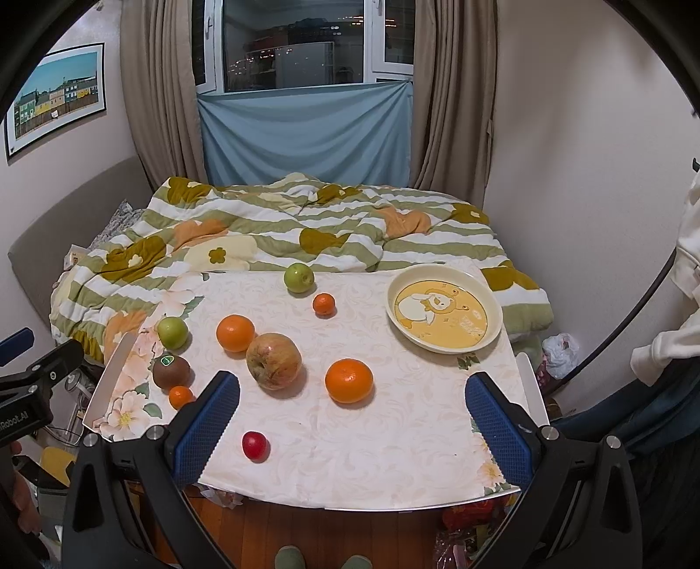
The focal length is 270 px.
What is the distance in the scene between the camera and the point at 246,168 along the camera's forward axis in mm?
1499

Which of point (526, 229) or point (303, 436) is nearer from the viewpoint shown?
point (303, 436)

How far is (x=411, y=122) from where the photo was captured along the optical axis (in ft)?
4.31

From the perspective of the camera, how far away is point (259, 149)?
1418mm

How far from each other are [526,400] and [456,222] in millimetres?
921

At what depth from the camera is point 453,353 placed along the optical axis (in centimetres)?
34.5

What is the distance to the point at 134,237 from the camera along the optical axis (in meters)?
0.90

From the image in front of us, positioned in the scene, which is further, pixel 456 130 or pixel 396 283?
pixel 456 130

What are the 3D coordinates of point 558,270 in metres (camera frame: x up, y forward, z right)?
(0.105, 0.754, 0.752)

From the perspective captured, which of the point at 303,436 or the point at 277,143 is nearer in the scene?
the point at 303,436

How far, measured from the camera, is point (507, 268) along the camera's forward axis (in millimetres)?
679

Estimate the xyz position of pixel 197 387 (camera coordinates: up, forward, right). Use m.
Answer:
(-0.128, 0.331, -0.222)

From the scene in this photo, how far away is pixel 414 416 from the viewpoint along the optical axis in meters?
0.31

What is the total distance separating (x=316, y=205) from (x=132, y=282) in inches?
34.82

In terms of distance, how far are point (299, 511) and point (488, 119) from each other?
197.8cm

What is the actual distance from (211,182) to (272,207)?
2.917ft

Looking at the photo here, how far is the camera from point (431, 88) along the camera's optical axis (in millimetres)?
1018

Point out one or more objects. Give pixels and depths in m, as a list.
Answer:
- desk (394, 460): 0.269 m
- big apple (274, 360): 0.302 m
